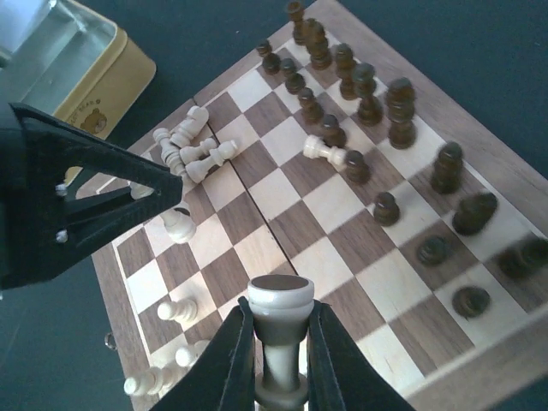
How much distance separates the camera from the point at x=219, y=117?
around 10.8 inches
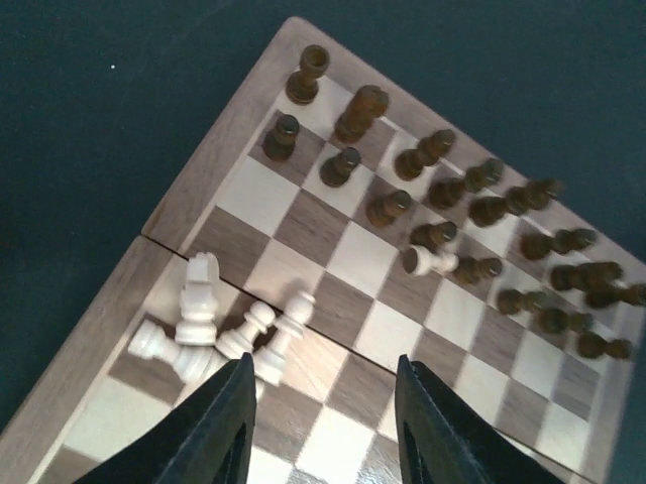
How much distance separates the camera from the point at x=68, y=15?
around 8.0 inches
